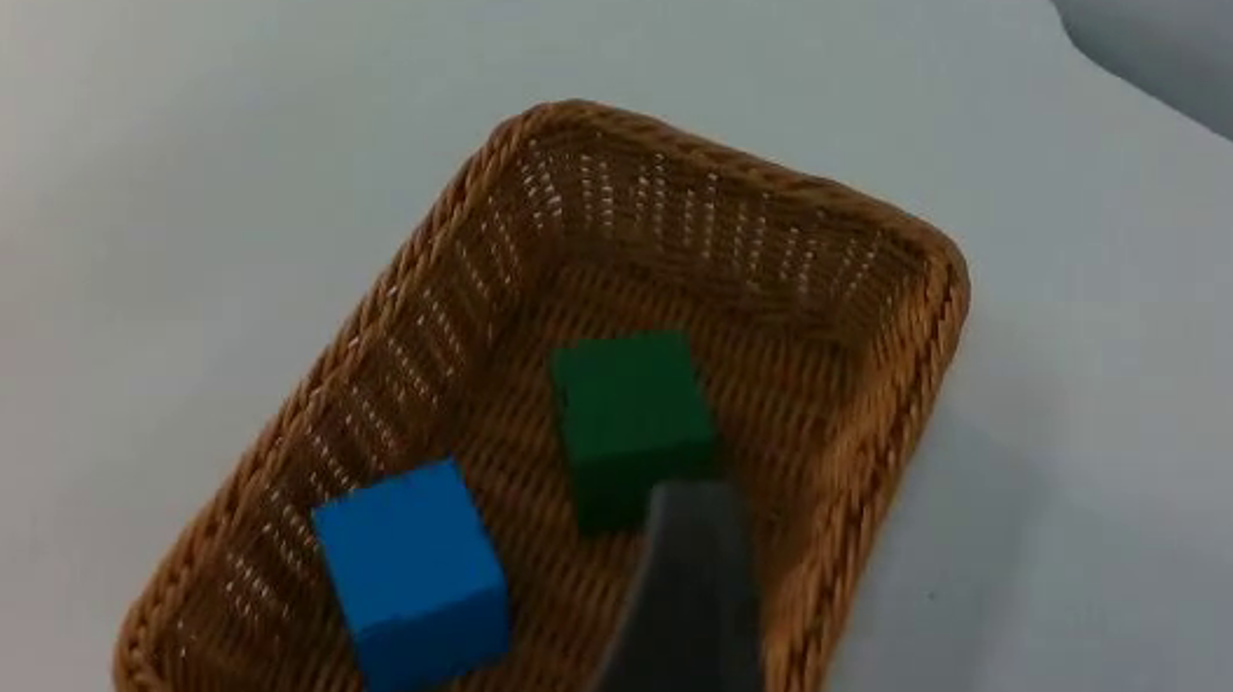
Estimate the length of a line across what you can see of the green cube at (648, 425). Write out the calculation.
Actual size ≈ 5.2 cm
Opposite edges: (563, 443), (712, 413)
Size in pixels = √((712 − 563)² + (443 − 413)²) = 152 px
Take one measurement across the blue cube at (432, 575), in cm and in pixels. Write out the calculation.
Actual size ≈ 5.1 cm
Opposite edges: (340, 606), (498, 554)
Size in pixels = √((498 − 340)² + (606 − 554)²) = 166 px
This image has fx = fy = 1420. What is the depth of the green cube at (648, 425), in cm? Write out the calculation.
Depth = focal length × actual size ÷ size in pixels = 1420 × 5.2 ÷ 152 = 48.6 cm
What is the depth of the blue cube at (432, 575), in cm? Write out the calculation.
Depth = focal length × actual size ÷ size in pixels = 1420 × 5.1 ÷ 166 = 43.6 cm
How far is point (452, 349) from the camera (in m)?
0.556
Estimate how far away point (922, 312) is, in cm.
51.9
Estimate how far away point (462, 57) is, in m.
0.708
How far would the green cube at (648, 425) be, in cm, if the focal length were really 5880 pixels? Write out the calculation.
Depth = focal length × actual size ÷ size in pixels = 5880 × 5.2 ÷ 152 = 201.2 cm
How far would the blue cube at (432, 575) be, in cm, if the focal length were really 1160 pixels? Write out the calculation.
Depth = focal length × actual size ÷ size in pixels = 1160 × 5.1 ÷ 166 = 35.6 cm
